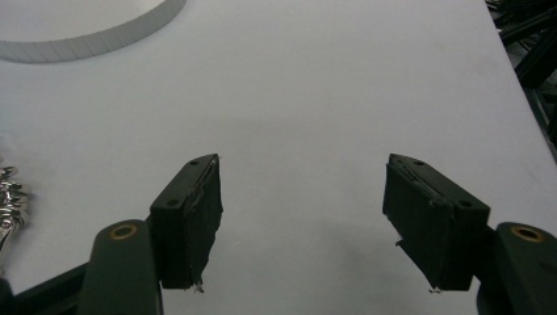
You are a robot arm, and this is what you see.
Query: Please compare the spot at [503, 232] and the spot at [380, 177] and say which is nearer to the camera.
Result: The spot at [503, 232].
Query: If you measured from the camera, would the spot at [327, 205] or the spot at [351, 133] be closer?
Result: The spot at [327, 205].
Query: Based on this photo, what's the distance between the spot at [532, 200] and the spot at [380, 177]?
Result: Around 7.3 centimetres.
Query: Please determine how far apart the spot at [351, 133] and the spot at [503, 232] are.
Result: Around 10.3 centimetres.
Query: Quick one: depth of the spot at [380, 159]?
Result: Around 15.2 centimetres.
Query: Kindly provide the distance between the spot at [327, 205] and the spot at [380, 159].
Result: Around 4.0 centimetres.
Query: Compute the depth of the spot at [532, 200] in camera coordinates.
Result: Around 13.8 centimetres.
